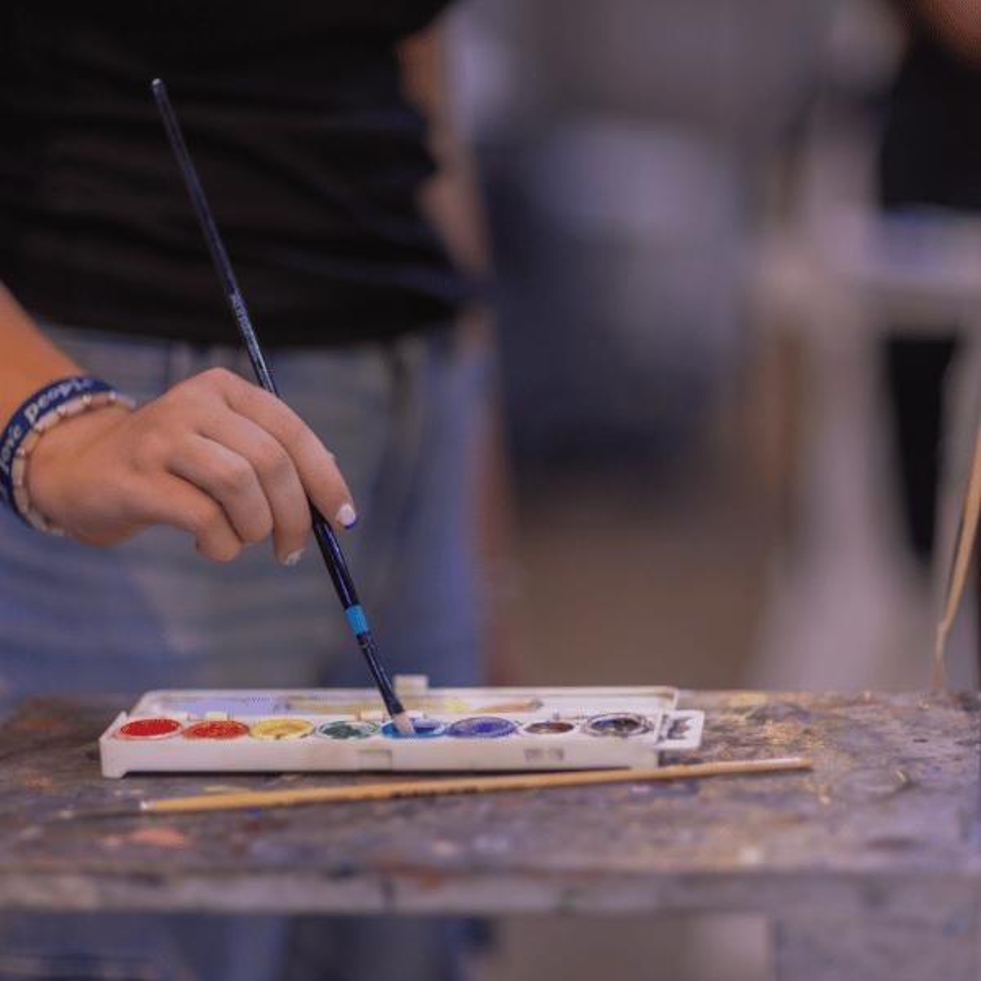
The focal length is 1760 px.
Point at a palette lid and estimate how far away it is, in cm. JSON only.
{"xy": [411, 700], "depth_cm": 57.7}
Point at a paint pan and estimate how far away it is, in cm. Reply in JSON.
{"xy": [617, 725], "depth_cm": 53.8}
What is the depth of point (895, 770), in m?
0.517
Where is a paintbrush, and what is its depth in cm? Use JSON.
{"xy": [437, 790], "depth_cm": 51.2}
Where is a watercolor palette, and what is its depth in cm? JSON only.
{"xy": [385, 749], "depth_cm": 52.9}
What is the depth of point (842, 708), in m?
0.578
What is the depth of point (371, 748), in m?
0.528
